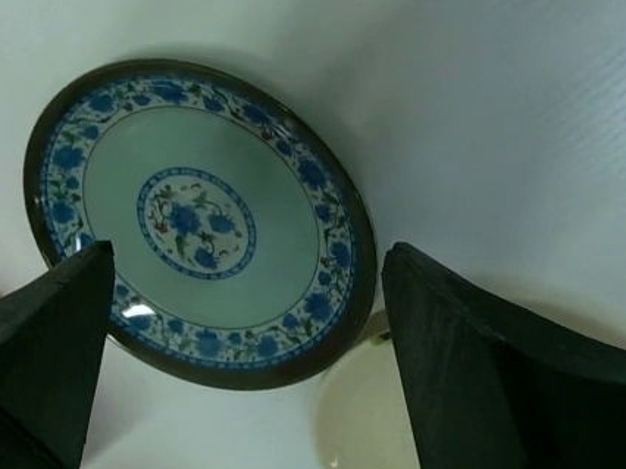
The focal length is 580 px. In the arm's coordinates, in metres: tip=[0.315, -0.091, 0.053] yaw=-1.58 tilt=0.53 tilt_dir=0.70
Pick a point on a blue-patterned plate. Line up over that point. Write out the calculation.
Blue-patterned plate: pixel (234, 219)
Where the gripper would land: (311, 157)
Error right in the image ≈ -0.033 m
Error up in the image ≈ -0.036 m
Image right, in the arm's axes = (cos(yaw), sin(yaw)) = (cos(-1.58), sin(-1.58)) = (-0.009, -1.000)
Image up, in the arm's axes = (-sin(yaw), cos(yaw)) = (1.000, -0.009)
Move = error right × image right + error up × image up = -0.033 × (-0.009, -1.000) + (-0.036) × (1.000, -0.009) = (-0.036, 0.033) m
New position = tip + move = (0.315, -0.091) + (-0.036, 0.033) = (0.279, -0.058) m
Length of the move = √((-0.036)² + 0.033²) = 0.049 m
Lined up before the move (within 0.02 m)? 0.049 ≥ 0.02, so no
